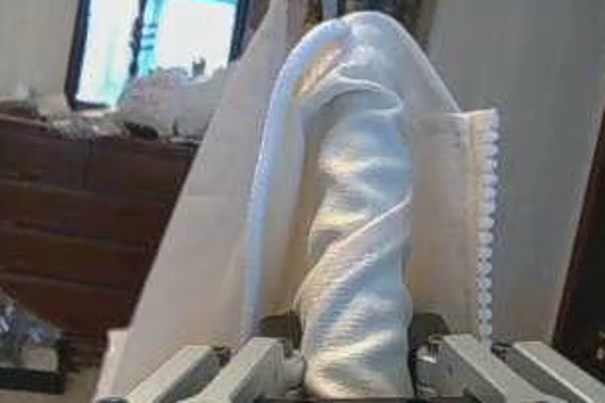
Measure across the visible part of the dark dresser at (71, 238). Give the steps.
Real size ~ 71.7 cm
Opposite edges: (59, 325), (86, 139)
Size in pixels = sqrt((86 - 59)**2 + (325 - 139)**2) = 188 px
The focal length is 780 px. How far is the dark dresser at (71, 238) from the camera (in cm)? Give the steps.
Depth = focal length * real size / size in pixels = 780 * 71.7 / 188 = 297.5 cm
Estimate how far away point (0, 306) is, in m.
2.87
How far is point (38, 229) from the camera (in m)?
2.91
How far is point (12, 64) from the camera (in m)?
3.28
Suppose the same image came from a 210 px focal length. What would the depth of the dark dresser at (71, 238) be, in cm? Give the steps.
Depth = focal length * real size / size in pixels = 210 * 71.7 / 188 = 80.1 cm
